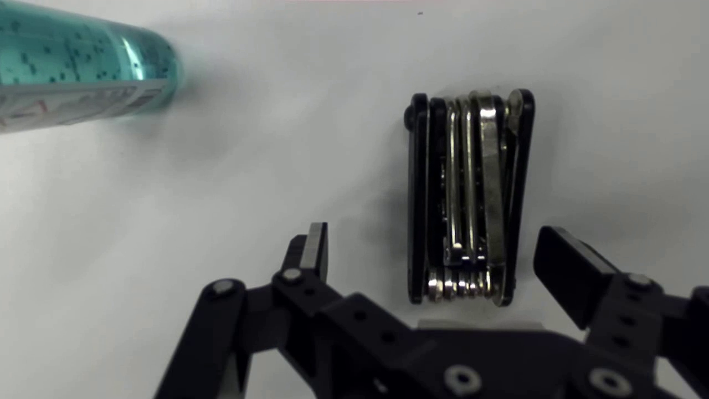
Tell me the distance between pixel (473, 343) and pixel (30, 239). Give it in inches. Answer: 8.5 in
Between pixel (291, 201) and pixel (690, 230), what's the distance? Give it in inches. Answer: 7.1 in
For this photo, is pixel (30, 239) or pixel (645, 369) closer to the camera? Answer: pixel (645, 369)
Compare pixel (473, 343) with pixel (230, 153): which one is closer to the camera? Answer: pixel (473, 343)
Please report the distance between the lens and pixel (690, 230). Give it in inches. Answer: 6.7 in
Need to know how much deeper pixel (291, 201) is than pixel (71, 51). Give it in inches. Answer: 2.7 in
